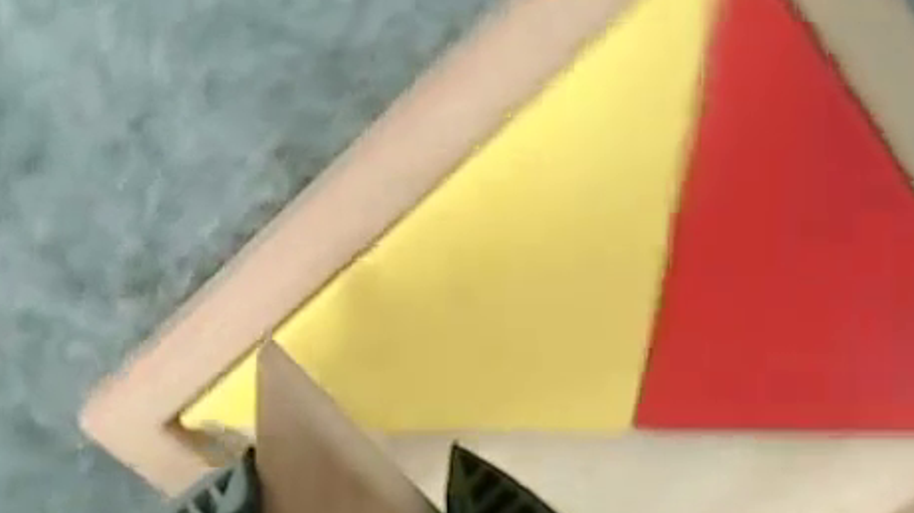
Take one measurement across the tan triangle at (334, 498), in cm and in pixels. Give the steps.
Actual size ≈ 2.2 cm
Endpoints: (263, 499), (426, 497)
Apparent size = sqrt((426 - 263)^2 + (499 - 497)^2) = 163 px
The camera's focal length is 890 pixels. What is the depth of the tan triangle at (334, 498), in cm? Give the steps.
Depth = focal length * actual size / apparent size = 890 * 2.2 / 163 = 12.0 cm
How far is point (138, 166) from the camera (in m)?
0.131
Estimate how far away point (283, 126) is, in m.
0.127
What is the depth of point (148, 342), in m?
0.142
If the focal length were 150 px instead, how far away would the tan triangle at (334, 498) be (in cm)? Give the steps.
Depth = focal length * actual size / apparent size = 150 * 2.2 / 163 = 2.0 cm
